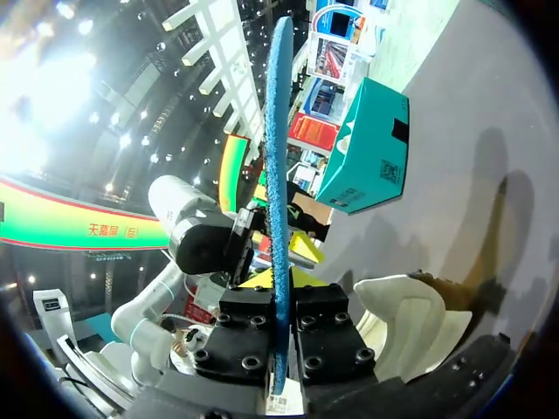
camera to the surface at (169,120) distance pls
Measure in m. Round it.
Approximately 4.83 meters

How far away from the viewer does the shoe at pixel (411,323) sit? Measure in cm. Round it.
Approximately 9 centimeters

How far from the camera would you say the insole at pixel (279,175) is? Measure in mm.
Approximately 70 millimeters

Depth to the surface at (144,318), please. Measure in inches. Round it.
Approximately 13 inches

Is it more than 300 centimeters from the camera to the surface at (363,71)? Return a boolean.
True

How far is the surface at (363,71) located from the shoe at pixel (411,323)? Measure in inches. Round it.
Approximately 274 inches

